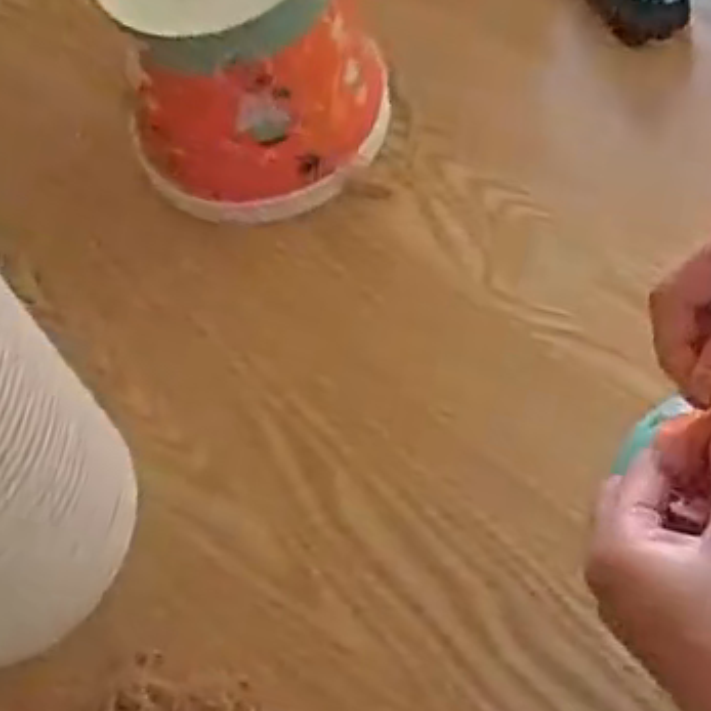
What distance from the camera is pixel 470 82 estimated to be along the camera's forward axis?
29.49 inches

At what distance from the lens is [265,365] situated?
0.665 meters

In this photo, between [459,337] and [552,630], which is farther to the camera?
[459,337]

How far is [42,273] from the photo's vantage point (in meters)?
0.724

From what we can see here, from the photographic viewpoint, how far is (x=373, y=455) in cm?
63.3

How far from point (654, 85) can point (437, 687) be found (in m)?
0.395

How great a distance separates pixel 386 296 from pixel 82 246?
0.649 ft

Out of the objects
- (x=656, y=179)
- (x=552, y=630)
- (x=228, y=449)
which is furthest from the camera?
(x=656, y=179)

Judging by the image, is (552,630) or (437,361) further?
(437,361)

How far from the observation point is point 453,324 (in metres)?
0.660

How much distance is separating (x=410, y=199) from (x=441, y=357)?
105 millimetres

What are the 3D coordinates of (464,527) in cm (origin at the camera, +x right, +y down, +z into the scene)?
(5.5, 8.7, 61.1)

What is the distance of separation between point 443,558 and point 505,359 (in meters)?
0.115

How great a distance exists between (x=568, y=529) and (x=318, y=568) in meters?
0.128

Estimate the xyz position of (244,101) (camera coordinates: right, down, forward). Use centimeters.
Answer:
(-6.0, -13.8, 63.4)

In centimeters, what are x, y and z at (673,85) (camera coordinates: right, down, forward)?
(19.9, -16.9, 73.5)

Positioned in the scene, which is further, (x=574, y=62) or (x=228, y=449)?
(x=574, y=62)

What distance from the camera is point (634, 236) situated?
0.684m

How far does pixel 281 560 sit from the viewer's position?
2.013 feet

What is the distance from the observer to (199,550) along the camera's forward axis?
622 mm

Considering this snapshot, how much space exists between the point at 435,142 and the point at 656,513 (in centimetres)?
38.5

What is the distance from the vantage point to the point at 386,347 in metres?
0.657

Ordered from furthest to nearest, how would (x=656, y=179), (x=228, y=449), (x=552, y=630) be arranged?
(x=656, y=179) > (x=228, y=449) > (x=552, y=630)
